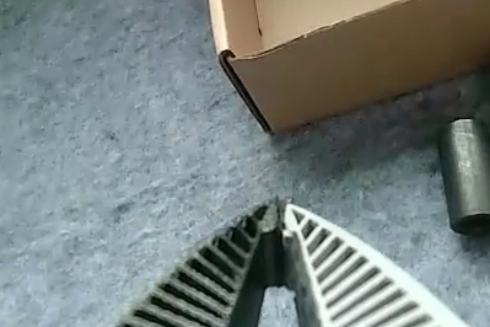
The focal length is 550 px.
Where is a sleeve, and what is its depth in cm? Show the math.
Position in the image: (472, 175)
Edge pixels: (461, 120), (481, 233)
Size in the image = sqrt((481 - 461)^2 + (233 - 120)^2) = 115 px
Physical size ≈ 3.7 cm
Depth = focal length * physical size / size in the image = 550 * 3.7 / 115 = 17.7 cm
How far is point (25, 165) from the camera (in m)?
0.248
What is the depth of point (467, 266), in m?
0.173
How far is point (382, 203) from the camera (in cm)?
19.2
